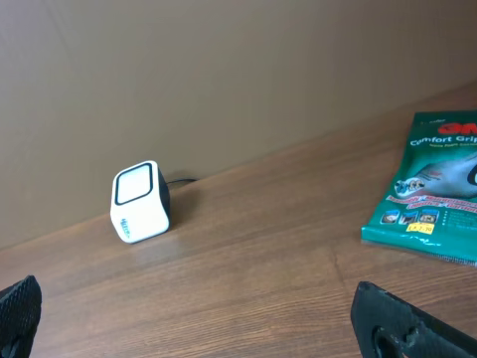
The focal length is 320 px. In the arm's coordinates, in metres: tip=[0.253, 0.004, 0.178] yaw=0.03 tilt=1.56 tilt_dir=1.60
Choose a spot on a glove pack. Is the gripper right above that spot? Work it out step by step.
Glove pack: at (452, 189)
Spot straight below the gripper: below the image
Gap right in the image ≈ 0.218 m
Gap up in the image ≈ 0.230 m
Image right, in the arm's axes = (cos(yaw), sin(yaw)) = (cos(0.03), sin(0.03)) = (1.000, 0.030)
Image up, in the arm's axes = (-sin(yaw), cos(yaw)) = (-0.030, 1.000)
Move = gap right × image right + gap up × image up = 0.218 × (1.000, 0.030) + 0.230 × (-0.030, 1.000) = (0.211, 0.237) m
New position = tip + move = (0.253, 0.004) + (0.211, 0.237) = (0.464, 0.241) m
Distance to move = √(0.211² + 0.237²) = 0.317 m
Lined up (within 0.02 m)? 0.317 ≥ 0.02, so no
